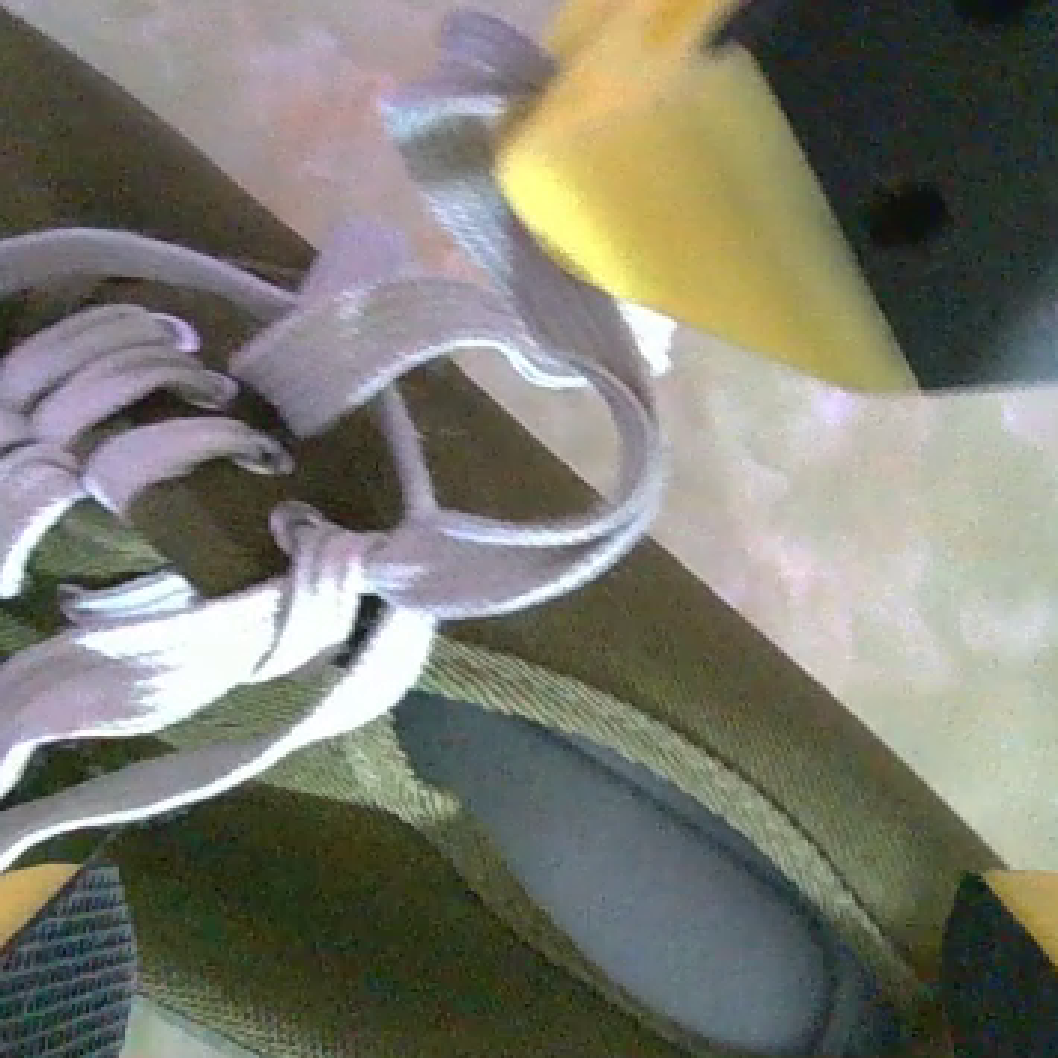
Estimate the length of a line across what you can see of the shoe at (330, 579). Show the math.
Physical span ≈ 8.4 cm
Edge pixels: (144, 964), (473, 286)
Apparent span = sqrt((473 - 144)^2 + (964 - 286)^2) = 754 px
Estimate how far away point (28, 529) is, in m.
0.117
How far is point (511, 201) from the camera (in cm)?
10.7
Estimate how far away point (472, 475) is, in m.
0.146
